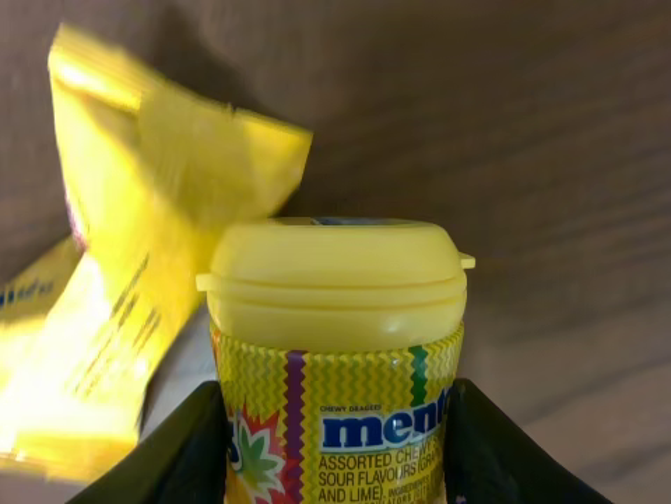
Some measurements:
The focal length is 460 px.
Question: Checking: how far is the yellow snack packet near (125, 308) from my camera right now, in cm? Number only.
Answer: 11.4

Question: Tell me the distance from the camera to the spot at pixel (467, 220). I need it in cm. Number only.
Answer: 12.7

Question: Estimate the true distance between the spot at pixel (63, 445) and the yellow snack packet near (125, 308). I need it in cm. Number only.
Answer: 4.2

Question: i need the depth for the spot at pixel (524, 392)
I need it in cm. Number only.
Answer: 13.2

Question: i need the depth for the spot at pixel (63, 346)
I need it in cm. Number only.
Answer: 10.9

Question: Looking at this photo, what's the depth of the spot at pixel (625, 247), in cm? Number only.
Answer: 12.5

